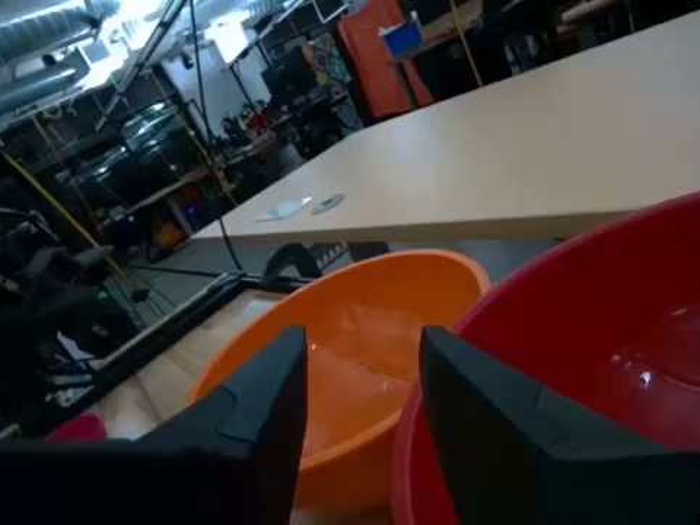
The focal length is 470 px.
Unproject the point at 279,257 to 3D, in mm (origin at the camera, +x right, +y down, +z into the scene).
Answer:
(-113, -8, 741)

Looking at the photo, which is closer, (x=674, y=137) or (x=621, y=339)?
(x=621, y=339)

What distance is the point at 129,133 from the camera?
479.1 centimetres

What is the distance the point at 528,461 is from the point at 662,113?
2.078 ft

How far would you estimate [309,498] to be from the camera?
0.246 meters

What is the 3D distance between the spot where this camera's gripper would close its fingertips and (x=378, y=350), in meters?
0.284

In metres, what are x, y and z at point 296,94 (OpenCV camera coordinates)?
(-0.507, -1.585, 4.426)

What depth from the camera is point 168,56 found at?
15.561ft

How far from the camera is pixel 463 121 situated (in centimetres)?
100.8

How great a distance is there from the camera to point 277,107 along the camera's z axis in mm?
4462

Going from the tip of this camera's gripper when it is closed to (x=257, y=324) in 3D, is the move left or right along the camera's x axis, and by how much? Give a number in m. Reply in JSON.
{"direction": "left", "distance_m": 0.083}

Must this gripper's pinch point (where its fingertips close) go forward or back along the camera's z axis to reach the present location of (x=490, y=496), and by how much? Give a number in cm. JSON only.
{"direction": "back", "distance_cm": 3.6}

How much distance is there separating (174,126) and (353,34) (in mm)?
2074

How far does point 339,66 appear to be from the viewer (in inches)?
184.46

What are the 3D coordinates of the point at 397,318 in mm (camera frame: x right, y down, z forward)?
(37, 45, 385)

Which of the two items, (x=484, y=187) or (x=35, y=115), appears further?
(x=35, y=115)

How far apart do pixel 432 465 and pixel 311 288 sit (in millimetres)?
250

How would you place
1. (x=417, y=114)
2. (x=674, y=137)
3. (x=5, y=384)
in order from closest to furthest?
(x=674, y=137) → (x=5, y=384) → (x=417, y=114)

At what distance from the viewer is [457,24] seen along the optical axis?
234.3 cm

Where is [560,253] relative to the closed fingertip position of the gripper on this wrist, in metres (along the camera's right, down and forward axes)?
(0.103, -0.024, 0.136)

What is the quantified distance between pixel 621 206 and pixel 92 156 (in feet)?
17.374

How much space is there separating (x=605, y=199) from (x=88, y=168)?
521.2 centimetres

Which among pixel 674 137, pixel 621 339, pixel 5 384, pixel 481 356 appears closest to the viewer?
pixel 481 356

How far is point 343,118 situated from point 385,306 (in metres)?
4.375

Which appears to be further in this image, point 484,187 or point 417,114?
point 417,114

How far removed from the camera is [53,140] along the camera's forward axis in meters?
4.569

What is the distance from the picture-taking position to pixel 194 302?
2.631 feet
